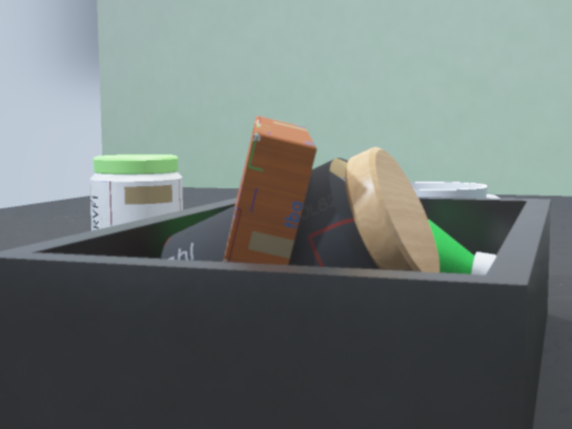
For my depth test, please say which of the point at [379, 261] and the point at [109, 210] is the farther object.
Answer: The point at [109, 210]
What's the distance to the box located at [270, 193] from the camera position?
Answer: 0.353 meters
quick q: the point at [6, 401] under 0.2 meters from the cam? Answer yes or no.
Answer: No
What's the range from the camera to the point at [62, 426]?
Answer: 0.314 meters
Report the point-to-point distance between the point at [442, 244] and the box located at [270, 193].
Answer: 0.151 meters
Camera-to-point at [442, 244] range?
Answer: 0.468 meters
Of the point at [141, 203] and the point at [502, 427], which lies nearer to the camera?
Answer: The point at [502, 427]
